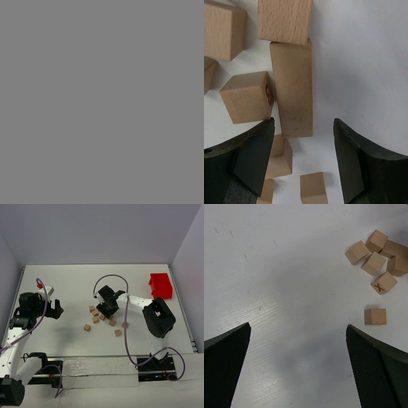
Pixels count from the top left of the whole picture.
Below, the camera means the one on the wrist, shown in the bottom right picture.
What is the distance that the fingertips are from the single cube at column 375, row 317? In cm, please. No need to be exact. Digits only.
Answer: 21
